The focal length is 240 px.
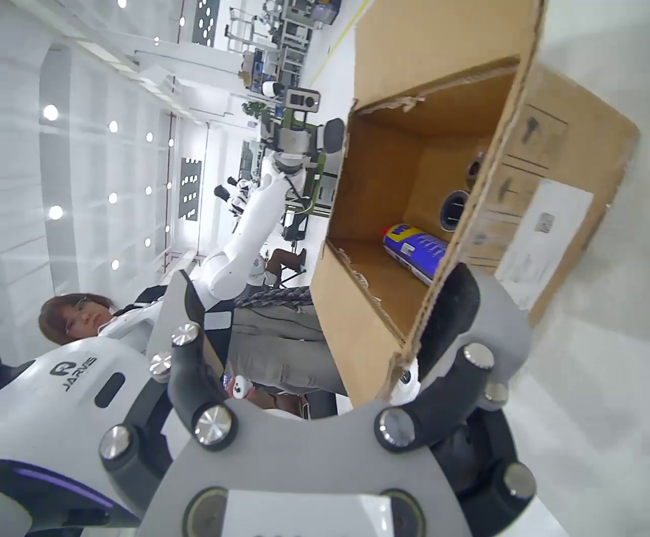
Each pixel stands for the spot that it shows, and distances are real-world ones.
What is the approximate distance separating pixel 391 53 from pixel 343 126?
15.2cm

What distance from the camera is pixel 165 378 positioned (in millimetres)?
77

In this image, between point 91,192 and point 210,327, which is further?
point 91,192

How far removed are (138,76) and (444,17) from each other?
6.329 meters

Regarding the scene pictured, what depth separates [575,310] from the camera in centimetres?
21.8

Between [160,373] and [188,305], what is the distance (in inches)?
1.09

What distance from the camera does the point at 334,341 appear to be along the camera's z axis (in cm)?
36.9

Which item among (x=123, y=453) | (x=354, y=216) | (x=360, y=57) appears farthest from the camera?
(x=354, y=216)

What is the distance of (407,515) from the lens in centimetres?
4.4

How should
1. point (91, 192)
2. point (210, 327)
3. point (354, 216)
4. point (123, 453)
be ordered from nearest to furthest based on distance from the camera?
1. point (123, 453)
2. point (354, 216)
3. point (210, 327)
4. point (91, 192)

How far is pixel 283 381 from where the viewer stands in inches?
35.75

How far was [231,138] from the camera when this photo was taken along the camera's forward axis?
6219 mm

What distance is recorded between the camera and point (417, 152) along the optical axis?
44.5 cm

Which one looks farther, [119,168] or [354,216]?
[119,168]

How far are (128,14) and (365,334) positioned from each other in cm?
651.9

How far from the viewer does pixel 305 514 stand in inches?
1.72

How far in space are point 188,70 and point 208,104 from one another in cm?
115.9

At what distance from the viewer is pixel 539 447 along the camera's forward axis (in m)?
0.232

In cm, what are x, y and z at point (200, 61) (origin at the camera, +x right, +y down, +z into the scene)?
(-235.2, -411.5, 471.5)

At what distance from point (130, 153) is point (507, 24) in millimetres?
6631

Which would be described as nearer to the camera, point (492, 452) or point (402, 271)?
point (492, 452)

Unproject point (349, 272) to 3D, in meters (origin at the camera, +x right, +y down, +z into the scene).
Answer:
(0.048, 0.017, 0.360)

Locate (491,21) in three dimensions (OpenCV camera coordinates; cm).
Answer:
(11.9, -16.1, 14.2)
